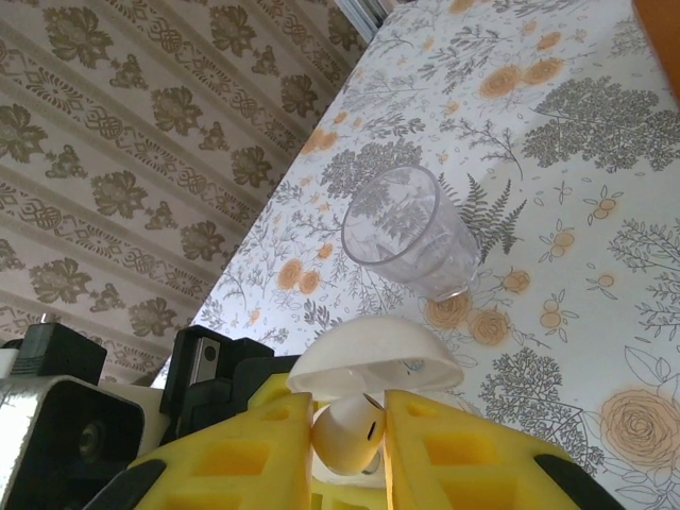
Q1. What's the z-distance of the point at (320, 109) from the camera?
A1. Roughly 27.9 in

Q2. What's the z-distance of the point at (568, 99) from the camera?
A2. Roughly 13.8 in

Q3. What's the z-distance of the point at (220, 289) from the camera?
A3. Roughly 22.9 in

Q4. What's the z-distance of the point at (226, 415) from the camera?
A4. Roughly 5.3 in

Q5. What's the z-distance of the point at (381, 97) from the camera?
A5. Roughly 21.4 in

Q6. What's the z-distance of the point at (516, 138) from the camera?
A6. Roughly 14.5 in

